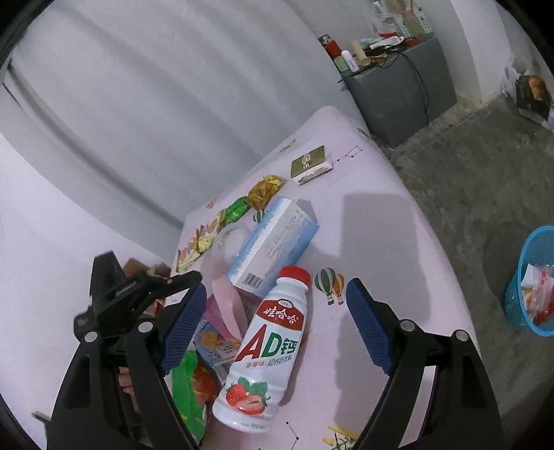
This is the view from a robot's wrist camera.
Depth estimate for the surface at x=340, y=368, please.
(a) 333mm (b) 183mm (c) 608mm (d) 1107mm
(b)
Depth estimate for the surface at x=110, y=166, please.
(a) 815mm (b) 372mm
(a)
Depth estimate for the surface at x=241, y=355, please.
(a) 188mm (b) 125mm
(a)
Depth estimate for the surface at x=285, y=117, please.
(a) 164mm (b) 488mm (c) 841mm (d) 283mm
(c)
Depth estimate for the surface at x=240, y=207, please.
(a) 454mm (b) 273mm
(a)
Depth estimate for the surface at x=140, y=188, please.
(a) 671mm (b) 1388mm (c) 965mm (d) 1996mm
(c)
